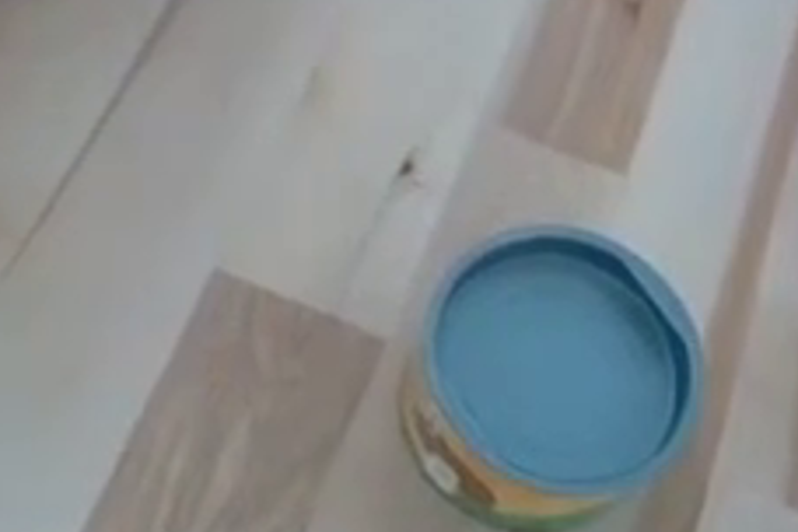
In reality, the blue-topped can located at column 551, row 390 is 6.2 cm wide.
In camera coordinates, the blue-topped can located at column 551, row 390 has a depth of 25.6 cm.
